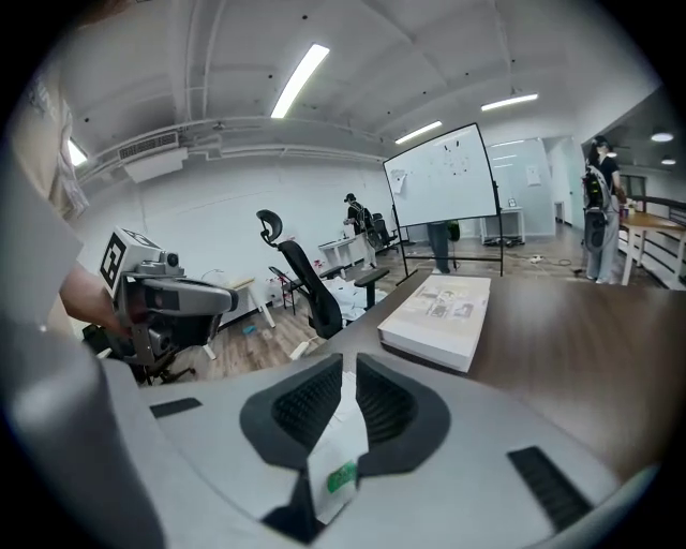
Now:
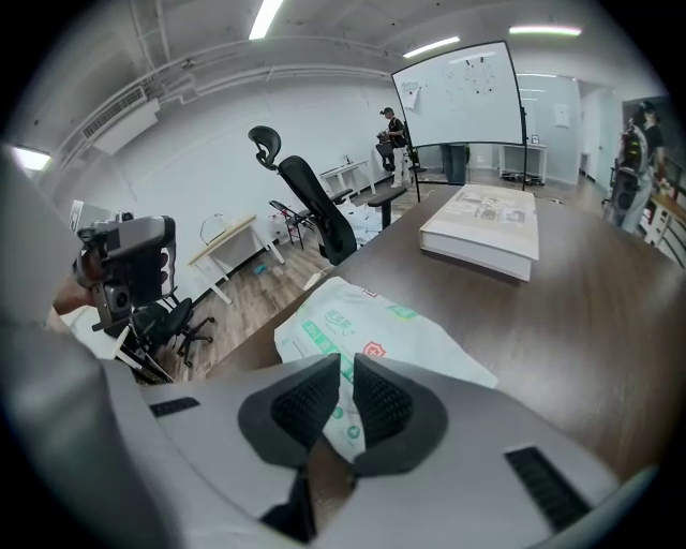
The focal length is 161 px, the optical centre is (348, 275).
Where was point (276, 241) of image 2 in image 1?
[269, 304]
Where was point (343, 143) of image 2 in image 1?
[341, 219]
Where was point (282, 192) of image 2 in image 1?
[281, 261]
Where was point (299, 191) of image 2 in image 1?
[295, 266]
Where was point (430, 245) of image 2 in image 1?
[388, 340]
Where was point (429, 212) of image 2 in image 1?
[396, 304]
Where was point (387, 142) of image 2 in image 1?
[379, 219]
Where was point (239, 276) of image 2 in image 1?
[227, 332]
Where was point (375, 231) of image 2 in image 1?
[361, 307]
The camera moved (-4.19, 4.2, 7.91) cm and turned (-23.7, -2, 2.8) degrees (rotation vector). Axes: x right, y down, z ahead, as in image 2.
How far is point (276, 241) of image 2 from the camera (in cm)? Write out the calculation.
In image 1: (269, 304)
Lens distortion: small
With the camera's turn undone = (269, 304) rotated by (23.7, 2, -2.8) degrees = (275, 240)
Parallax in x = 275 - 276 = -1 px, too small to triangulate
Estimated depth ≈ 284.5 cm
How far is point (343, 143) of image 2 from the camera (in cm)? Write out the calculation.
In image 1: (341, 219)
Lens distortion: too large to triangulate
Estimated depth ≈ 292.7 cm
